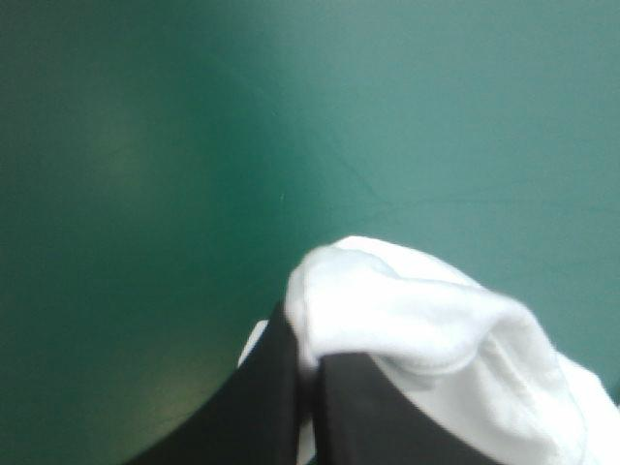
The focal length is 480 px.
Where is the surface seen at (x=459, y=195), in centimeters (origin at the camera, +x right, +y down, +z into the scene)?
(7.4, -0.7, 23.3)

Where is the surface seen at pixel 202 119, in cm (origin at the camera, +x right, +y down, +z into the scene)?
(-5.6, -4.9, 26.2)

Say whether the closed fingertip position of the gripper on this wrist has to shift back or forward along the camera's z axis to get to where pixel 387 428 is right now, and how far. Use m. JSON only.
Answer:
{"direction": "back", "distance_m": 0.054}

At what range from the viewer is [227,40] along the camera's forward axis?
0.270 meters

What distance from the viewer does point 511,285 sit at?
221 mm

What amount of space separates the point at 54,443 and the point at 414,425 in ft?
0.775

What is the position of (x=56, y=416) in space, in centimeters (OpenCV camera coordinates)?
(-12.4, 10.3, 24.1)

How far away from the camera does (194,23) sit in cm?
27.5

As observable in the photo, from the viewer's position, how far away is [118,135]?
0.879ft

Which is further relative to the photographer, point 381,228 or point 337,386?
point 381,228

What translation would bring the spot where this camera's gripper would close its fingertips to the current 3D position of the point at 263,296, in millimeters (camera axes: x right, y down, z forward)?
(-23, 12, 118)

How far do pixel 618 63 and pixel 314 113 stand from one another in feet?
0.490

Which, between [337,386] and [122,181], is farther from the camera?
[122,181]

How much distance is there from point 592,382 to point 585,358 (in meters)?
0.012

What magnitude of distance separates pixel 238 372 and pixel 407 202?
16.7 centimetres

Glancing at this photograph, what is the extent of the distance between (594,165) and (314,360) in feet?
0.633

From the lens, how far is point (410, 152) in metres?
0.241

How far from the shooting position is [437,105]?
0.798ft

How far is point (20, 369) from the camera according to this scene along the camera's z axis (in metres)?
0.249

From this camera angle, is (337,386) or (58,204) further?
(58,204)

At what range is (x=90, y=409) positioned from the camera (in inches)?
9.42

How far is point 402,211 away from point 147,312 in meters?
0.138

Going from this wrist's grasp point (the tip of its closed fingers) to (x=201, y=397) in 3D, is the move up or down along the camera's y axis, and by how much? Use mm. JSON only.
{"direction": "down", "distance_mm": 60}

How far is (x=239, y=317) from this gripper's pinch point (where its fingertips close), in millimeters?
125

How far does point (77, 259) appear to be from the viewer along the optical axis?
257 mm
